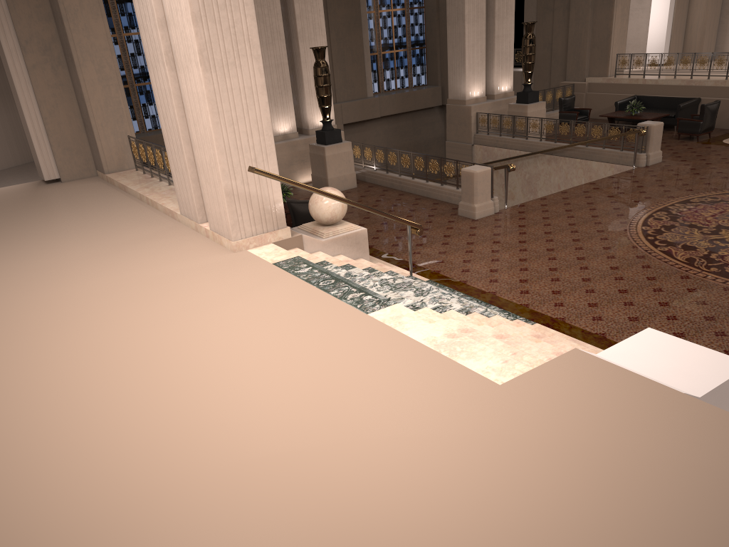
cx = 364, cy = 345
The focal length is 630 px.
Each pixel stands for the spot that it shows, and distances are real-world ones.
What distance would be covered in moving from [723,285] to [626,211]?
128 inches

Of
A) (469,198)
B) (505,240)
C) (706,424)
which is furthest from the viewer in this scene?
(469,198)

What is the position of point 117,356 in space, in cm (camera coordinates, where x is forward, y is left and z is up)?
(507, 200, -9)

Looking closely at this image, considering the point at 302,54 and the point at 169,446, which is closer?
the point at 169,446

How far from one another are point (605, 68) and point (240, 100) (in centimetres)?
1524

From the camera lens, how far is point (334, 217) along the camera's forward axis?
26.2 ft

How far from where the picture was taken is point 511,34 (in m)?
16.6

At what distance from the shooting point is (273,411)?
415 cm

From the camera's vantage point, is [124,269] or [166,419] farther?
[124,269]

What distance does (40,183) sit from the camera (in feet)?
39.0

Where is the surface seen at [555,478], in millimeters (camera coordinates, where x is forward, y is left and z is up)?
(3329, -1014, -708)

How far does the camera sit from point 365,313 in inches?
212

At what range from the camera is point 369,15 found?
22.0m

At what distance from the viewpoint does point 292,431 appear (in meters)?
3.92

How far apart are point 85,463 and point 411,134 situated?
22636mm

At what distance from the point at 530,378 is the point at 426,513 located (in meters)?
1.46

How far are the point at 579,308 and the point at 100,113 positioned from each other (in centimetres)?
888

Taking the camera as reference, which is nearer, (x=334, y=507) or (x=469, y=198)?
(x=334, y=507)

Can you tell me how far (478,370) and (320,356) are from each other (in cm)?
120

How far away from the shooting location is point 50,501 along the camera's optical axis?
352 cm

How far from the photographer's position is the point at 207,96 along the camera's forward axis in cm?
643

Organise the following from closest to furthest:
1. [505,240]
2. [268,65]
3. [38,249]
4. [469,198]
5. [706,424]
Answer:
[706,424]
[38,249]
[505,240]
[469,198]
[268,65]

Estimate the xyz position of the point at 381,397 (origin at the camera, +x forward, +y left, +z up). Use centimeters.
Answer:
(418, -12, -35)
